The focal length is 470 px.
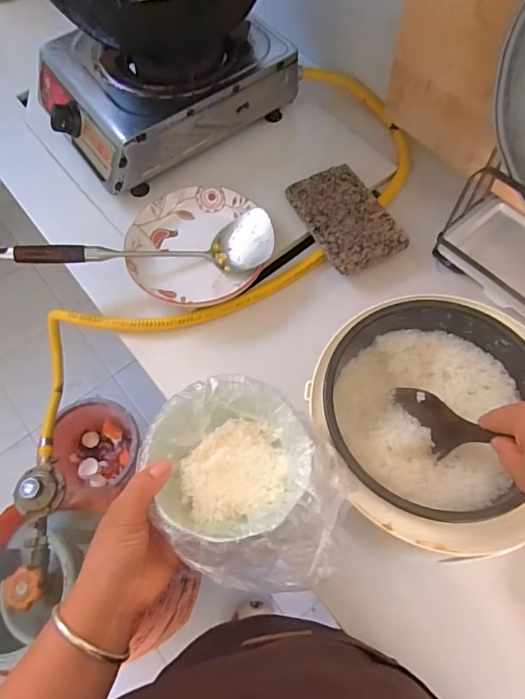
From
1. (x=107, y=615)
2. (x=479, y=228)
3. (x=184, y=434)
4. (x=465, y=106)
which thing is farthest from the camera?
(x=479, y=228)

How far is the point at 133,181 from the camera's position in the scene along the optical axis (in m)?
0.757

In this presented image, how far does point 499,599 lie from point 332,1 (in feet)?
3.104

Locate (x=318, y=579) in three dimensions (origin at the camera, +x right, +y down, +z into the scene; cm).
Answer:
(4.1, 17.0, 35.1)

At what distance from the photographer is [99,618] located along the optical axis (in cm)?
35.3

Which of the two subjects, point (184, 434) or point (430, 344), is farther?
point (430, 344)

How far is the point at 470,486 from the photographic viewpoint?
43.3cm

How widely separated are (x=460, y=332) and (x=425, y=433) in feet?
0.387

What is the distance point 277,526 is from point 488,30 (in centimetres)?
61.0

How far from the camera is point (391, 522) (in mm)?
393

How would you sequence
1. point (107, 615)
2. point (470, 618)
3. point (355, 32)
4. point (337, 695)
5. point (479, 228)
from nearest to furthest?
point (337, 695) < point (107, 615) < point (470, 618) < point (479, 228) < point (355, 32)

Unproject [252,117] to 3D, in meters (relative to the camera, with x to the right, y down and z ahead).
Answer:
(-0.018, -0.393, 0.805)

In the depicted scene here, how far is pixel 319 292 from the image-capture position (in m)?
0.697

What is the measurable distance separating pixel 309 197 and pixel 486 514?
1.692 feet

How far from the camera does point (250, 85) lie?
75.7 cm

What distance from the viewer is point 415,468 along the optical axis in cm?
44.1

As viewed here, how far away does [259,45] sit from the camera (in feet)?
2.575

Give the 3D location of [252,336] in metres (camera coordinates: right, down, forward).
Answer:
(-0.015, -0.018, 0.689)

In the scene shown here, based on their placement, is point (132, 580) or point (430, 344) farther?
point (430, 344)

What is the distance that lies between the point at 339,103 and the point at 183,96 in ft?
0.940

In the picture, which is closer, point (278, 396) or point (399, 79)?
point (278, 396)

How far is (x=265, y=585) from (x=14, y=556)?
0.649 meters

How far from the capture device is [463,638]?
49.7cm
